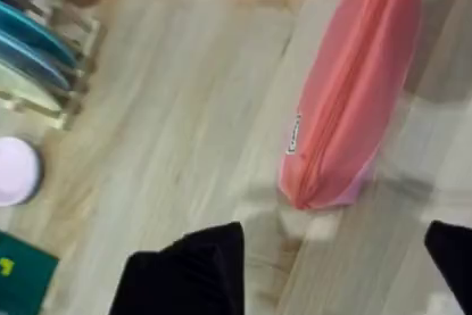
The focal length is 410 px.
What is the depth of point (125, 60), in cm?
46.1
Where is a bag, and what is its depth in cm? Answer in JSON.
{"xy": [337, 121], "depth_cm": 32.2}
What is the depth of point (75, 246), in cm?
45.9
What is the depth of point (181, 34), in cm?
44.9
